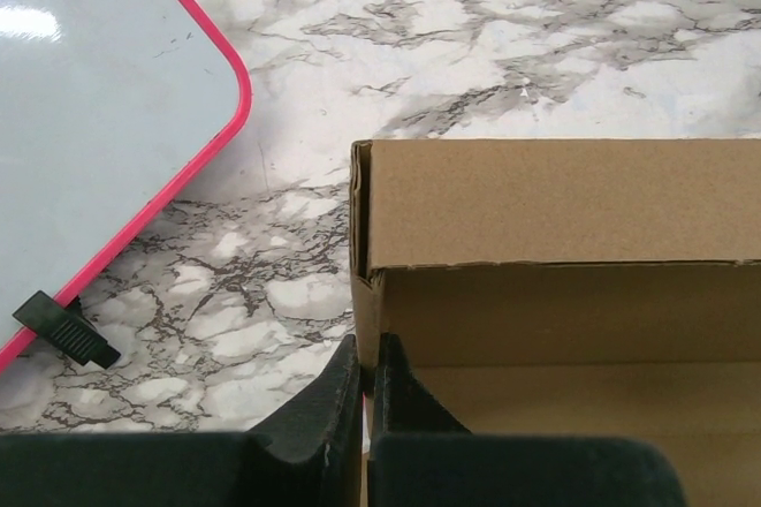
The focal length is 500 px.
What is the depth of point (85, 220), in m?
0.198
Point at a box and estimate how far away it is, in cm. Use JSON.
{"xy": [621, 287], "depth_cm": 14.5}
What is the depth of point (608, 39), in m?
0.294
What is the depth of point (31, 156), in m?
0.185
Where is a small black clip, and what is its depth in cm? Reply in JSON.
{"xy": [58, 323], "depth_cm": 18.7}
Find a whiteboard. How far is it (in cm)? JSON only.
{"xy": [78, 97], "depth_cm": 19.1}
